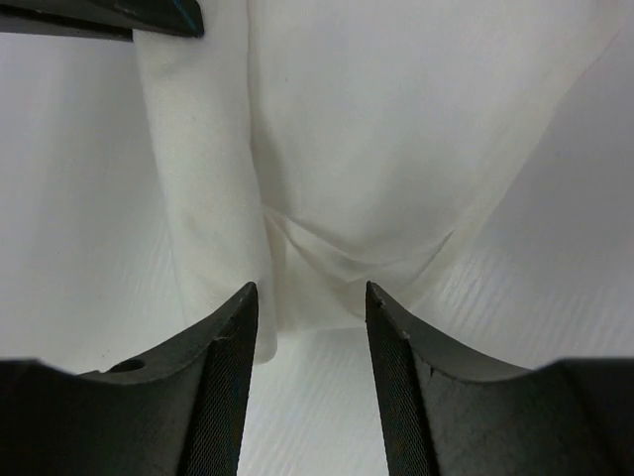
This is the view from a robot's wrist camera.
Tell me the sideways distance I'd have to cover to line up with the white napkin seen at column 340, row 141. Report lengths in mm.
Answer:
Right 13 mm
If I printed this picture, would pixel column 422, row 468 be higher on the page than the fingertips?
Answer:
No
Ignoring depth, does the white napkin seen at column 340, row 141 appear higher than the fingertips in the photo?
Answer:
Yes
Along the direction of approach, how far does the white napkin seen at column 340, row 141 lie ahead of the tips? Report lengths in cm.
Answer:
Approximately 5.6 cm
